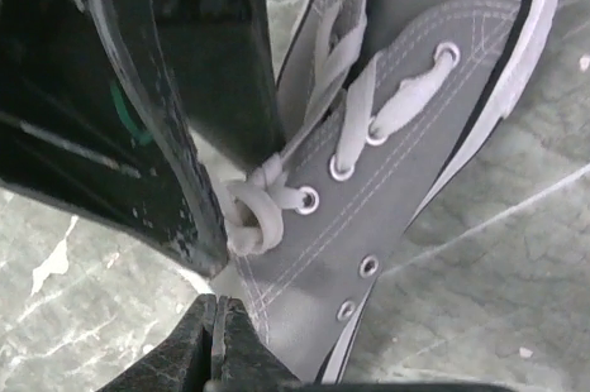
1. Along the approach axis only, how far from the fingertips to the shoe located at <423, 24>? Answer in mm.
85 mm
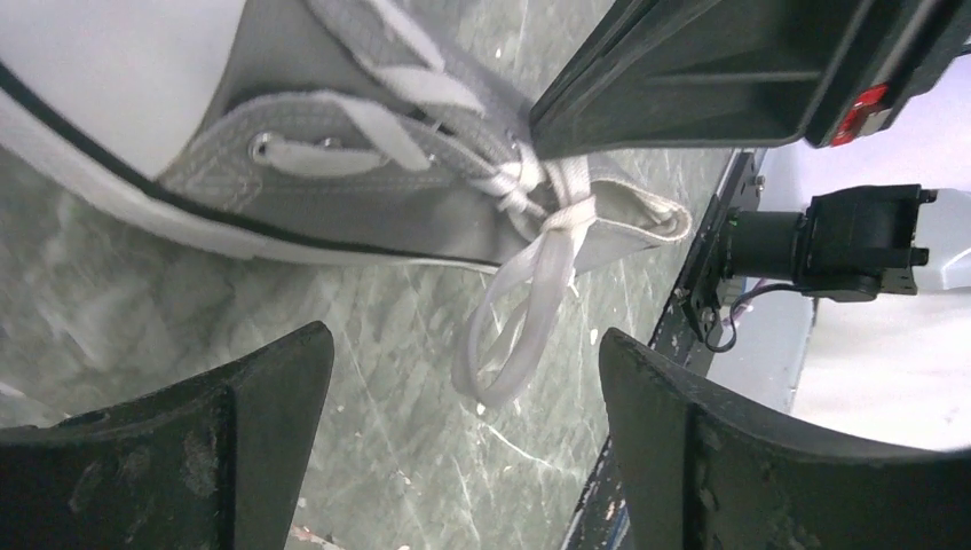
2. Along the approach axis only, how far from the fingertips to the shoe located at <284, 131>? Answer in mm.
22 mm
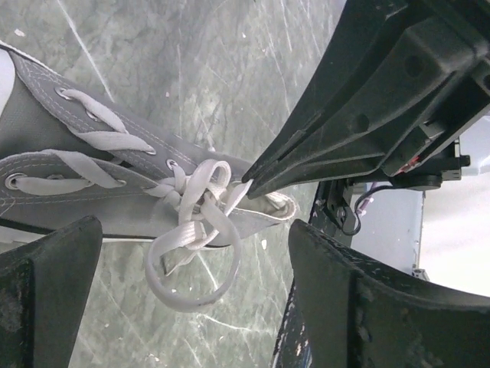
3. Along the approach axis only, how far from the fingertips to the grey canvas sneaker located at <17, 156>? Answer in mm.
16 mm
